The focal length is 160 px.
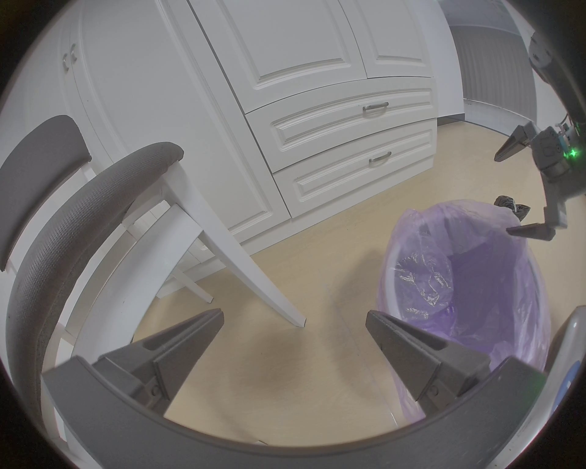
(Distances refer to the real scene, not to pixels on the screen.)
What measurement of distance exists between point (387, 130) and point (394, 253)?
20.94 inches

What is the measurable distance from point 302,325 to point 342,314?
104 mm

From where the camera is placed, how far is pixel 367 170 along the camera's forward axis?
53.7cm

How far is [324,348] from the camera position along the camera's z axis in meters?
0.315

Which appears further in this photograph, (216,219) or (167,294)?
(167,294)

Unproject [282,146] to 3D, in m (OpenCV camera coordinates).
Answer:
(-0.028, -0.252, 0.415)

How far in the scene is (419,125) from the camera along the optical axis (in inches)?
18.07

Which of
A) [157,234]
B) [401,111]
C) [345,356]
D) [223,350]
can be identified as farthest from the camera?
[401,111]

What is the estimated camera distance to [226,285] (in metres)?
0.565

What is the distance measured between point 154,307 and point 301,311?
77.5 centimetres

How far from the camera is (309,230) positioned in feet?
2.033

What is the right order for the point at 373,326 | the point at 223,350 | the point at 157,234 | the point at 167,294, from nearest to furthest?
the point at 373,326 → the point at 157,234 → the point at 223,350 → the point at 167,294

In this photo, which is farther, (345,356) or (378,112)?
(378,112)

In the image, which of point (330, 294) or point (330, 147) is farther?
point (330, 147)

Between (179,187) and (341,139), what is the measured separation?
1.581ft

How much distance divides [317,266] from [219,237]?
0.373 metres

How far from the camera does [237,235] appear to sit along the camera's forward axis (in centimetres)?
54.7

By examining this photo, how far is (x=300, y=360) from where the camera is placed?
31.0 centimetres

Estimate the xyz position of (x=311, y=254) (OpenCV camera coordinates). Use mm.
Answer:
(65, 65, 535)

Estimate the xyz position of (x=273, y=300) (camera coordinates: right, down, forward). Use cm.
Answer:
(-3.4, 11.1, 25.7)

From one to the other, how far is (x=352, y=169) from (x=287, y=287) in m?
0.459

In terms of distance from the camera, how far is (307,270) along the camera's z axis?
493 millimetres

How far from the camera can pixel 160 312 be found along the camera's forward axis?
0.564 meters
